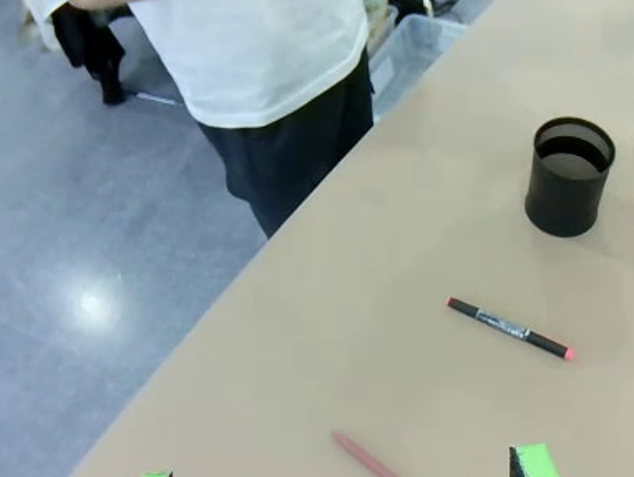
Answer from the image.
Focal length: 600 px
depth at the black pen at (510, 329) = 55.8 centimeters
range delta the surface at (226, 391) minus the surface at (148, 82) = -181.0 centimeters
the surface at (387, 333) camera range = 59.0 centimeters
